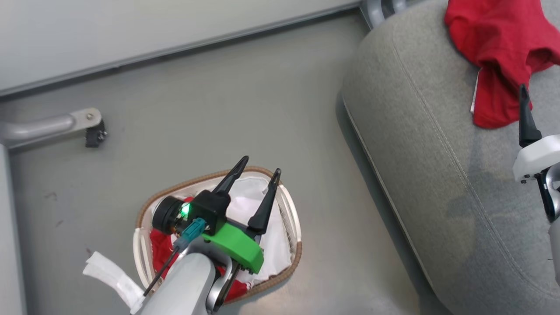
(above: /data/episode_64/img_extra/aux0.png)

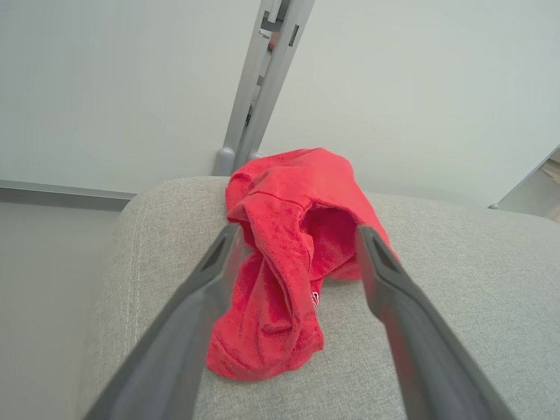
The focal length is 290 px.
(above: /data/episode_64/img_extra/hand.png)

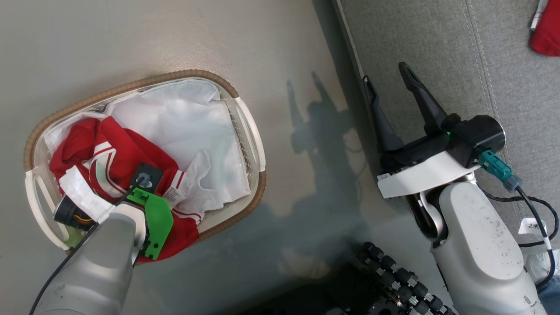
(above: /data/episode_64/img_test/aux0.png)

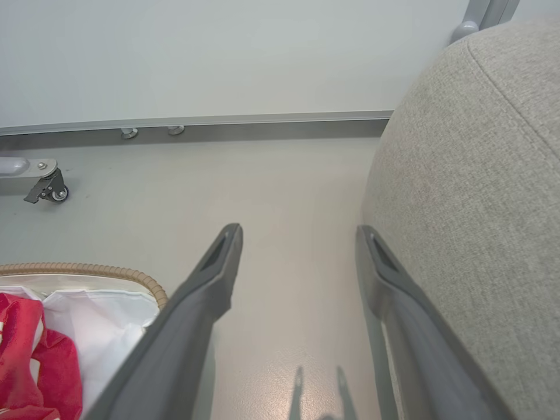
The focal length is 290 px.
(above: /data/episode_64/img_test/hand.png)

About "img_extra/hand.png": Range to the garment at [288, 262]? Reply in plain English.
It's roughly 6.3 in from the lens.

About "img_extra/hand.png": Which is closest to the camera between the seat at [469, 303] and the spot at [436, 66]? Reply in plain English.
The seat at [469, 303], I think.

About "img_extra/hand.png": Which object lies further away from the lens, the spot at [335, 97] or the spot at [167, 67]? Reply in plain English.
My answer is the spot at [335, 97].

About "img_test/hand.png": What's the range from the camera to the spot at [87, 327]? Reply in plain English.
Close to 14.0 in.

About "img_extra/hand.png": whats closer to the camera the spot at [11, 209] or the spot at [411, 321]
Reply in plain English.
That would be the spot at [411, 321].

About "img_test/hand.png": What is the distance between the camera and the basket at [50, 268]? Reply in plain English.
The camera is 12.5 in from the basket at [50, 268].

